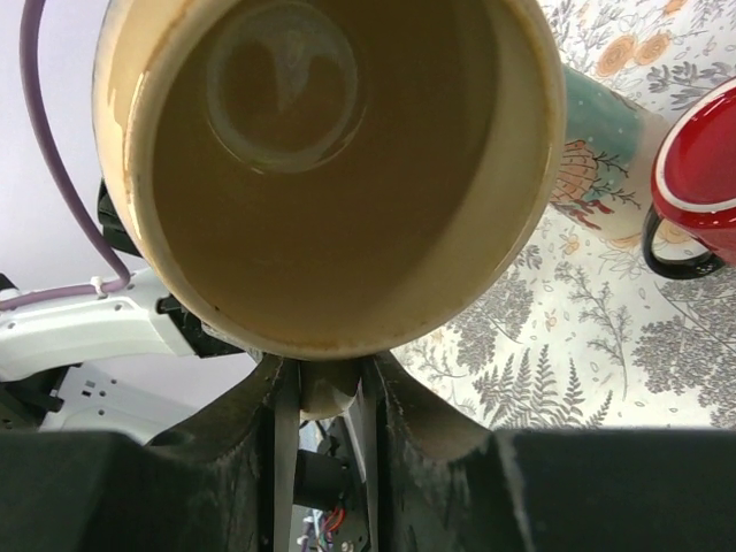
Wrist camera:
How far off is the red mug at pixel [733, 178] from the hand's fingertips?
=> The gap is 19.8 cm.
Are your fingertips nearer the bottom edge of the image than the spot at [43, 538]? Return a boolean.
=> False.
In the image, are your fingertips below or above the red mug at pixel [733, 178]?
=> The fingertips appear below the red mug at pixel [733, 178] in the image.
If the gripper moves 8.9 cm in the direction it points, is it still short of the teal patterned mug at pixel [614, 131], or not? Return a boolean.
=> True
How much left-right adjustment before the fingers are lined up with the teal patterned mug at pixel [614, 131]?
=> About 17.8 cm to the right.
